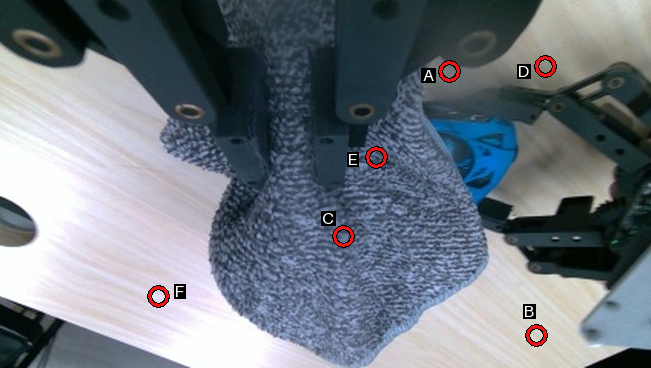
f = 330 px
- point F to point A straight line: 29 centimetres
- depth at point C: 11 centimetres
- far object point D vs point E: point D
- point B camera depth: 34 centimetres
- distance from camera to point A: 19 centimetres
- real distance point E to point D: 16 centimetres
